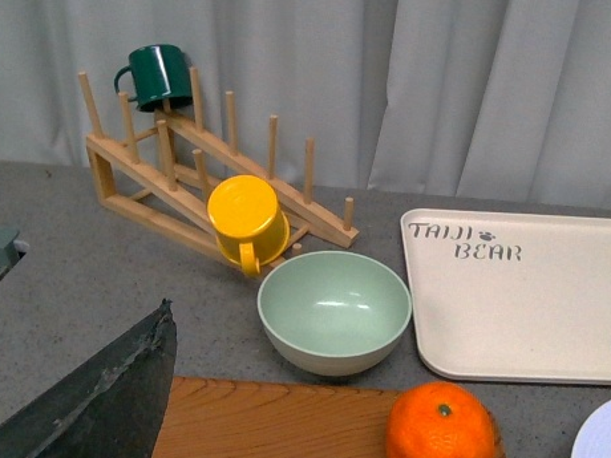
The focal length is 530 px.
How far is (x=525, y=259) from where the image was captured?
615mm

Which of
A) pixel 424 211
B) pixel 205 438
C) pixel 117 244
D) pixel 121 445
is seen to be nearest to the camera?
pixel 121 445

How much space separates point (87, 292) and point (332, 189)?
344 mm

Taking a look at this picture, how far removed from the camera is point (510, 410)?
1.429ft

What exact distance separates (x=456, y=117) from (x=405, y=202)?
0.428 feet

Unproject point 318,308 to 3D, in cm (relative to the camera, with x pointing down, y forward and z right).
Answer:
(7.7, 51.6, 1.3)

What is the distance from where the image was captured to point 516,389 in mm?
454

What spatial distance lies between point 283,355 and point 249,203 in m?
0.15

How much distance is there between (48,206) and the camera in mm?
696

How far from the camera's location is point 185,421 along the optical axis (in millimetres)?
412

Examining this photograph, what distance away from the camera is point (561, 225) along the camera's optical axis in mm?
680

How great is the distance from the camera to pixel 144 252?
0.61 meters

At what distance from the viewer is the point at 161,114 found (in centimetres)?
69.6

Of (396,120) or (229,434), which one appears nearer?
(229,434)

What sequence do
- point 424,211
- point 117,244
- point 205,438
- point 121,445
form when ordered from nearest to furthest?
point 121,445 < point 205,438 < point 117,244 < point 424,211

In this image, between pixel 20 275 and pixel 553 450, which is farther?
pixel 20 275

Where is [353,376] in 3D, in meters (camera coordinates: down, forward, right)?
(0.130, 0.465, 0.043)

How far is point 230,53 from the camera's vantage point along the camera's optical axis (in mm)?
680

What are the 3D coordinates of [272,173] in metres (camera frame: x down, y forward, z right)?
(-0.068, 0.655, -0.039)

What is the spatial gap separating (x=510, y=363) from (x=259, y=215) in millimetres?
268

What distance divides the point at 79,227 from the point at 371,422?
1.423ft

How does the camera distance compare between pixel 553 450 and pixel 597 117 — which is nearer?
pixel 553 450

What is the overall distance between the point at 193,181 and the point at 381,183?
25.7 centimetres
